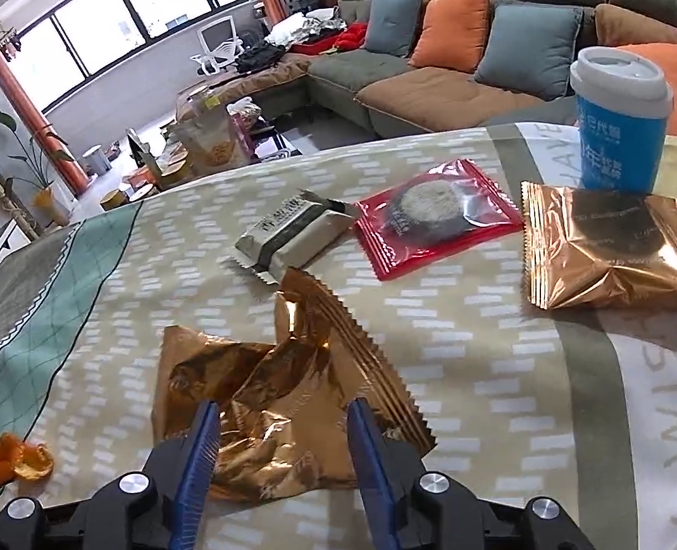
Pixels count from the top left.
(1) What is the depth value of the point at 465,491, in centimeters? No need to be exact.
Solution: 7
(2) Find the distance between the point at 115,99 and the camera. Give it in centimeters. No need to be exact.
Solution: 362
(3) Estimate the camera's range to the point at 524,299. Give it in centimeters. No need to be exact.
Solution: 14
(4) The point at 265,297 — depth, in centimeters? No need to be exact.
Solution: 19
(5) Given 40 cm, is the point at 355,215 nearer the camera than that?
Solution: yes
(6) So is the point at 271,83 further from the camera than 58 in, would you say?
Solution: yes
